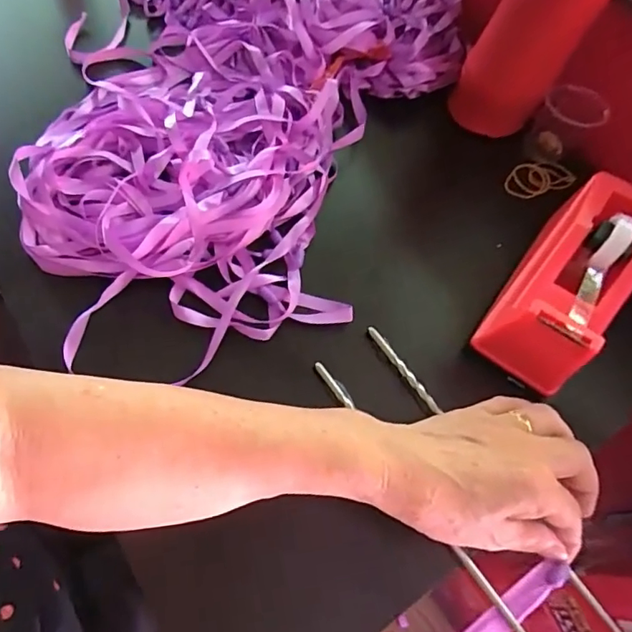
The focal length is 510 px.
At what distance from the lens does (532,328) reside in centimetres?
35.3

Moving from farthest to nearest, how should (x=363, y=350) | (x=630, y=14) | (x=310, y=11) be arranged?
(x=310, y=11) > (x=630, y=14) > (x=363, y=350)

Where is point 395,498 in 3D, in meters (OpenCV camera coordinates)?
(0.038, 0.097, 0.294)

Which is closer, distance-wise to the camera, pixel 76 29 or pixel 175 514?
pixel 175 514

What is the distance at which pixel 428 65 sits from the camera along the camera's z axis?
19.13 inches

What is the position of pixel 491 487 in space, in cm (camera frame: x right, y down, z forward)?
(8.7, 8.9, 29.8)

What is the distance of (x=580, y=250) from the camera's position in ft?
1.252

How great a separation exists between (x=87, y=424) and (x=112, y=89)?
0.338m

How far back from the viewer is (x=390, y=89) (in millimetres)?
496

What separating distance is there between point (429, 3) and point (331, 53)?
0.412 feet

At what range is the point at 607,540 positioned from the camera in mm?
600

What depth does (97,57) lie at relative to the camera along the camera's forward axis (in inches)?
18.29

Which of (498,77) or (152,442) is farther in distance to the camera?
(498,77)

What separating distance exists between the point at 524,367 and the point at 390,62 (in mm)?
299

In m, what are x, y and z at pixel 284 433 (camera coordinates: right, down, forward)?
(-0.021, 0.065, 0.289)

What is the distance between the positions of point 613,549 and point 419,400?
354 millimetres

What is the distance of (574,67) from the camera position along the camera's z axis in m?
0.465

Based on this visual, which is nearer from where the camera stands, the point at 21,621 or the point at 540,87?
the point at 21,621

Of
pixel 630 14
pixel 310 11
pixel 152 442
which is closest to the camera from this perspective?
pixel 152 442

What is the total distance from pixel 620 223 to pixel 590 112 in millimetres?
140

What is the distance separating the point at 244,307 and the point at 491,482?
0.190 m

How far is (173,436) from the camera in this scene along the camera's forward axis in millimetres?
270

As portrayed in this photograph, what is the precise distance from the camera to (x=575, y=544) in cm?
34.2
